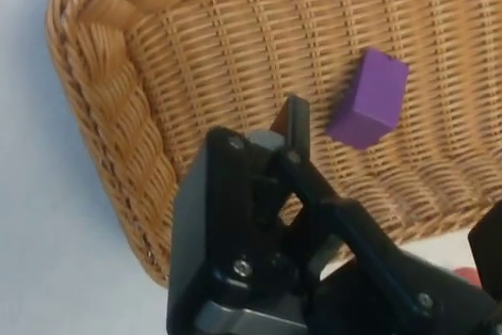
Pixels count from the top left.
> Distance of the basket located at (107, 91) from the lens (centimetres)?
35.5 centimetres
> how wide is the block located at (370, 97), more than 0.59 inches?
yep
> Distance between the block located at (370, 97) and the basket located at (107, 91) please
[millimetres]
152 millimetres
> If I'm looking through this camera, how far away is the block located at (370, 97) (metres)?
0.391 metres
